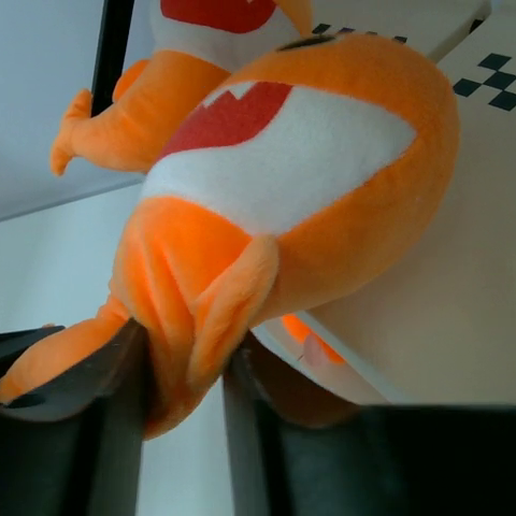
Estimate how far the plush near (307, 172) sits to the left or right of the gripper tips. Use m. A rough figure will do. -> right: 0.04
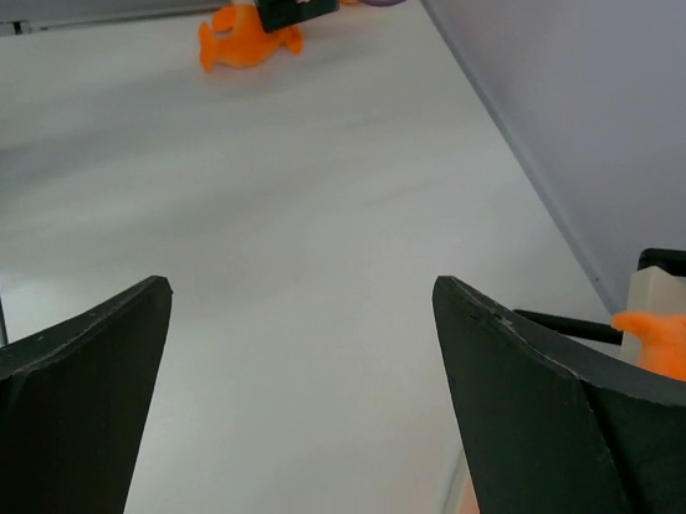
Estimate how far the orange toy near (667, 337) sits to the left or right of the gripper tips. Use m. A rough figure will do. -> right: 0.24
